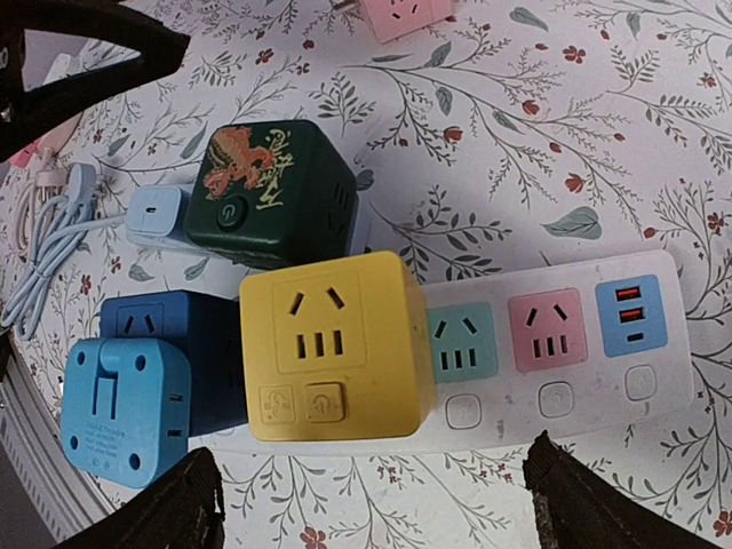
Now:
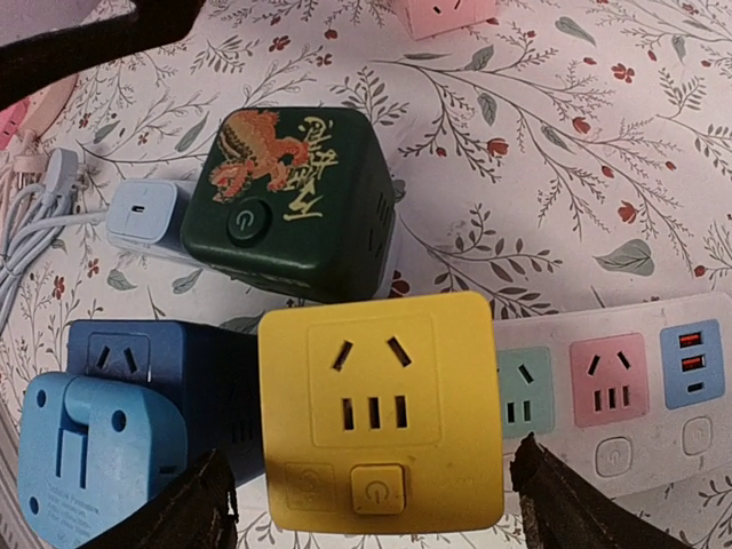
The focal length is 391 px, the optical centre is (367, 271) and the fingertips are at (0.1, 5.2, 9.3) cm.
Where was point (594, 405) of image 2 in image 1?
[533, 352]
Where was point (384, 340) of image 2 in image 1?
[325, 290]
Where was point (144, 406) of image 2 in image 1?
[159, 350]
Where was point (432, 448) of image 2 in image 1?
[361, 369]
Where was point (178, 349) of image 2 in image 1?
[184, 310]
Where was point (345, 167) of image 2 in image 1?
[300, 166]
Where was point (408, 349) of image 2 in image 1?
[342, 295]
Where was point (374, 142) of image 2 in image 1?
[326, 144]
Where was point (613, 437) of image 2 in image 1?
[554, 381]
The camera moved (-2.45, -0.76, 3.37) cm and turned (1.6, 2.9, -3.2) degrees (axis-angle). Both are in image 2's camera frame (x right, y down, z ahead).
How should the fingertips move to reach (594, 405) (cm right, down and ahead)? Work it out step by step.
Match in image 1: (533, 352)
Lens distortion: too large to triangulate
Depth ≈ 12.6 cm
Right of the camera ≈ 8.6 cm
Down from the camera ≈ 5.1 cm
Offset = (right, down, depth) - fingertips = (8.6, 5.1, 12.6) - (0.1, 5.2, 9.3) = (8.5, -0.1, 3.3) cm
Is that point where the fingertips would close? no
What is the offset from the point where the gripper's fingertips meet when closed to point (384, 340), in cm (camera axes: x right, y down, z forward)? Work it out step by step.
Match in image 1: (325, 290)
Lens distortion: small
Without the rotation = (325, 290) rotated by (-1.6, -2.9, 3.2) degrees = (303, 298)
Shift in x = 303 - 384 = -81 px
Pixels from centre = 303 - 367 = -64 px
Depth = (focal length · move right - pixels from centre · move ahead) / shift = (391 · (-2.45) - (-64) · 3.37) / (-81) = (-957.95 - (-215.68)) / (-81) = -742.27 / (-81) = 9.2 cm
Right of the camera = (x - centre x) · depth / focal length = (384 - 367) · 9.2 / 391 = 0.4 cm
Down from the camera = (y - centre y) · depth / focal length = (340 - 271) · 9.2 / 391 = 1.6 cm
Offset = (right, down, depth) - fingertips = (0.4, 1.6, 9.2) - (0.1, 5.2, 9.3) = (0.3, -3.6, -0.1) cm
Is that point where the fingertips would close? no
